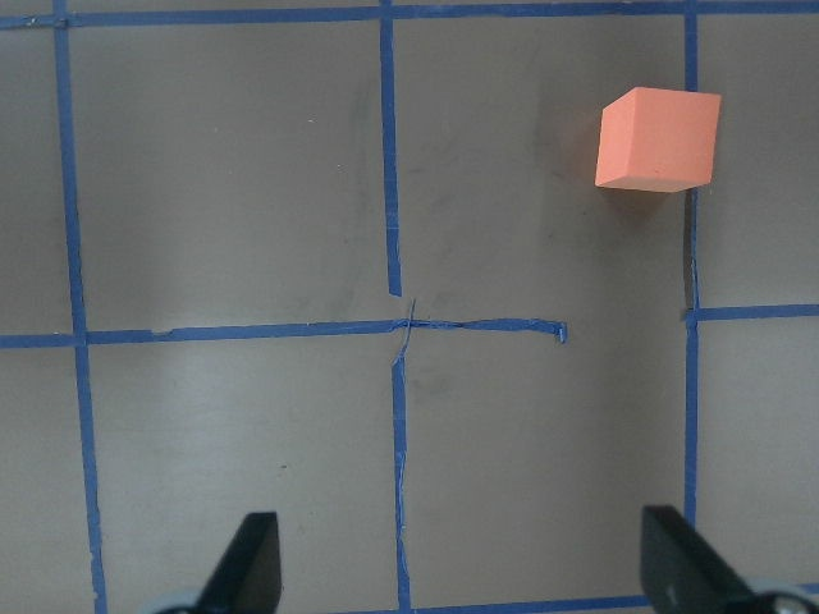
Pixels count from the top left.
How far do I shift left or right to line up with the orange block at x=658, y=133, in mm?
I'd say 150 millimeters to the right.
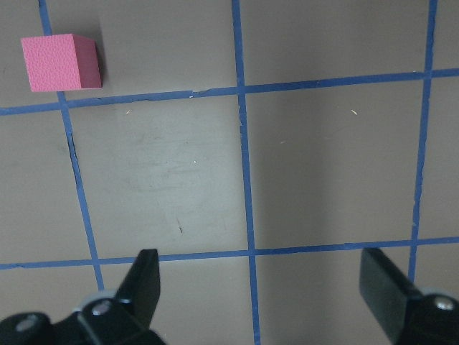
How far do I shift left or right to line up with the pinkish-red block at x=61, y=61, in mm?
I'd say 209 millimeters to the left.
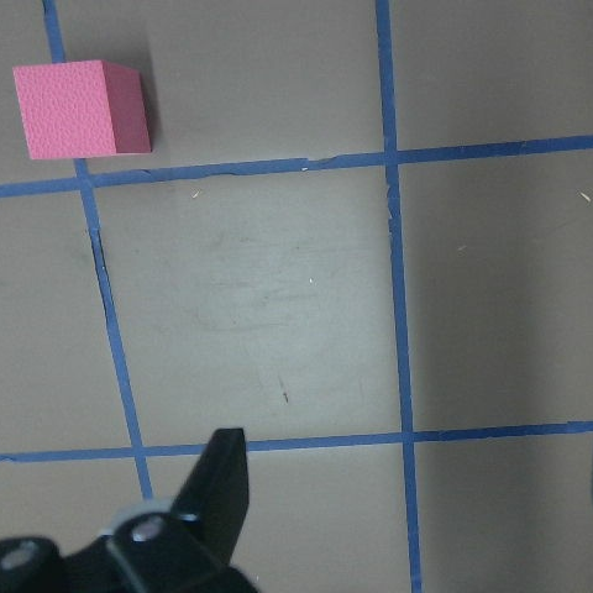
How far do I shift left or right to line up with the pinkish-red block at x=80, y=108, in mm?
I'd say 208 millimeters to the left.
